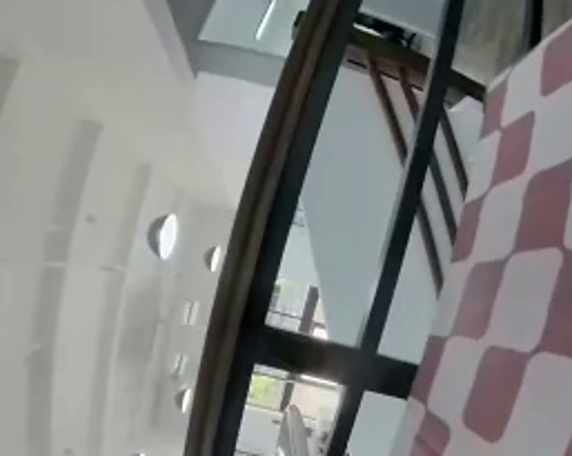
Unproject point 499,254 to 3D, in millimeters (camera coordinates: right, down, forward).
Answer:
(213, 15, 306)

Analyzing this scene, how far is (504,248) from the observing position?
0.30 metres

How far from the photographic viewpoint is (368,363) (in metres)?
0.46

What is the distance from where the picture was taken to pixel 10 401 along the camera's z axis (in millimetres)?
2794

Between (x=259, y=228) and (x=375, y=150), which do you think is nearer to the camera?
(x=259, y=228)

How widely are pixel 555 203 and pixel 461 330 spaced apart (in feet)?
0.52

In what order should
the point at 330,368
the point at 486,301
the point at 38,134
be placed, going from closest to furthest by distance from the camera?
the point at 486,301 < the point at 330,368 < the point at 38,134

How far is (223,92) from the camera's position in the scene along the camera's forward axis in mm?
3305

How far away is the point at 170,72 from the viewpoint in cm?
284.0

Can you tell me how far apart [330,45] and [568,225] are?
0.44 meters

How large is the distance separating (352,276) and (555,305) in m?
1.64

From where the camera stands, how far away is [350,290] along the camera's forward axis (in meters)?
1.81

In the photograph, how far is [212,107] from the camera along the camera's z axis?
351.6 centimetres

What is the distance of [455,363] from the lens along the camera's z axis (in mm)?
308

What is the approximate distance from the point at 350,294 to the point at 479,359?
1.56 m

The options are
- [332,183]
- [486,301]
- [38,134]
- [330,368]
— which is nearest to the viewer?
[486,301]

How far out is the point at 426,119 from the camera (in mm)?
545

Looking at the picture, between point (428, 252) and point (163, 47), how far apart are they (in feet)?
7.83

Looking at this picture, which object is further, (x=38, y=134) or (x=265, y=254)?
(x=38, y=134)

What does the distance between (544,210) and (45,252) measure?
13.638 feet

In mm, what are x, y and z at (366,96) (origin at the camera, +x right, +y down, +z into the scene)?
(461, -805, 2071)

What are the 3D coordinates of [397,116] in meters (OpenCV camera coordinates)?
(0.656, -0.703, 2.079)

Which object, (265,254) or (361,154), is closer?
(265,254)
